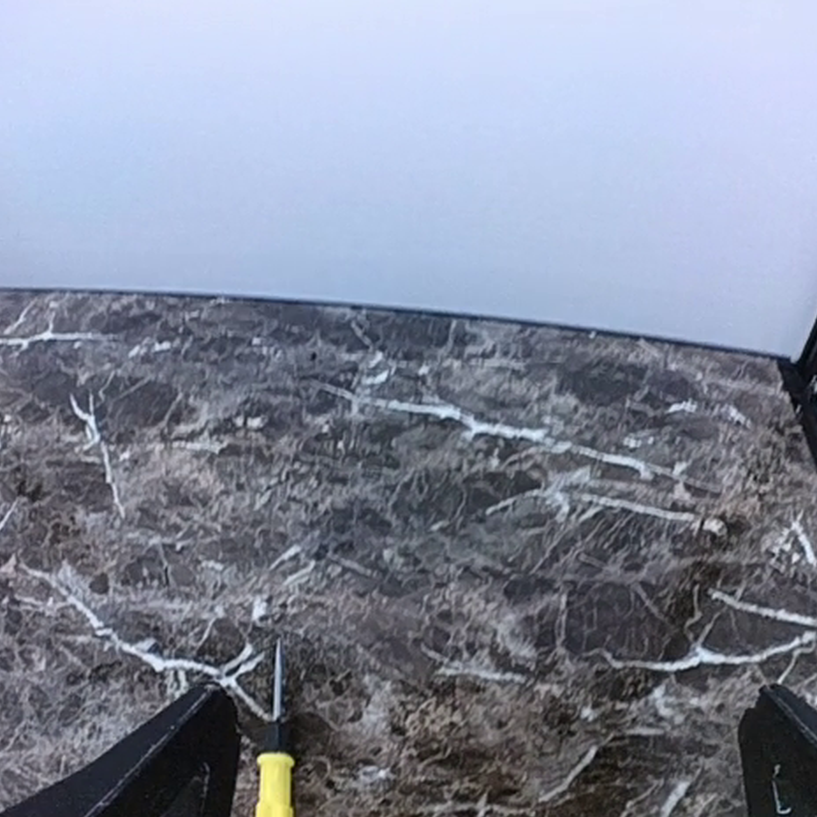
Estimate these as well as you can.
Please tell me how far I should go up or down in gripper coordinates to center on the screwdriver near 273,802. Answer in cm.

It's 17.9 cm down.

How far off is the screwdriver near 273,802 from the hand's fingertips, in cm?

I'd put it at 22.0 cm.

